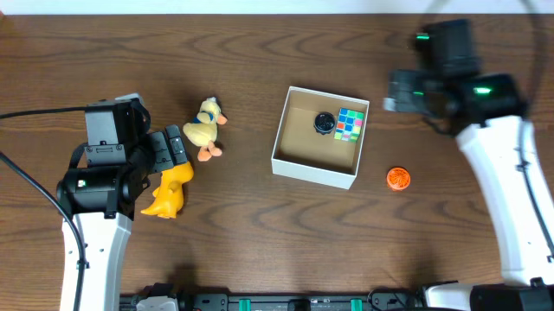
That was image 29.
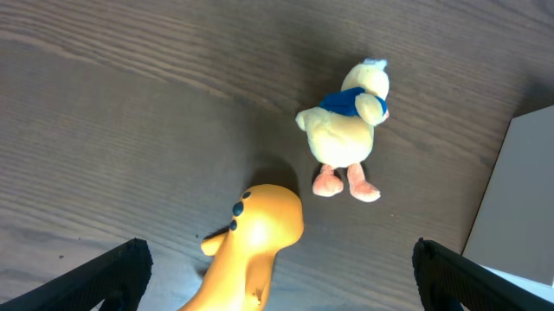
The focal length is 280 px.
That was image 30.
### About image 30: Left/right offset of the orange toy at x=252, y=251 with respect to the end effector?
left by 0.022 m

